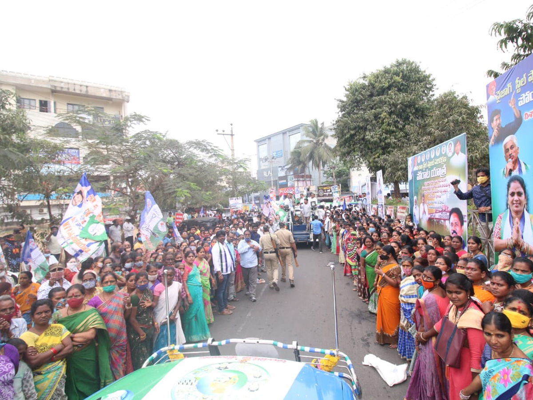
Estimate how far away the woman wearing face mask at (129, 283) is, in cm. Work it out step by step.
Edge pixels: (135, 272), (126, 295)
True size ≈ 32.0 cm
Apparent size = √((135 − 126)² + (295 − 272)²) = 25 px
Focal length ≈ 310 px
Depth = focal length × true size / apparent size = 310 × 32.0 / 25 = 396.8 cm
